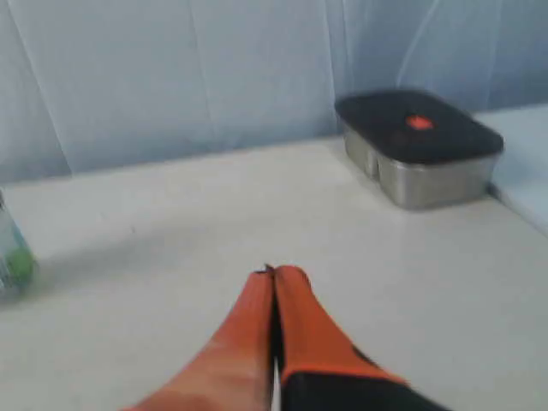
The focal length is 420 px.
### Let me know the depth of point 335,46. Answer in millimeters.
About 681 millimeters.

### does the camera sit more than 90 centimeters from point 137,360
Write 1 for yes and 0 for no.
0

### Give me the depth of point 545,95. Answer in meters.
About 0.792 meters.

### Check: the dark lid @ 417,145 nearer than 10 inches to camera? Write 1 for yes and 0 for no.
0

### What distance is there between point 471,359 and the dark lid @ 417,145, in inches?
About 10.4 inches.

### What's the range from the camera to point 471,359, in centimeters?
About 34.7 centimeters.

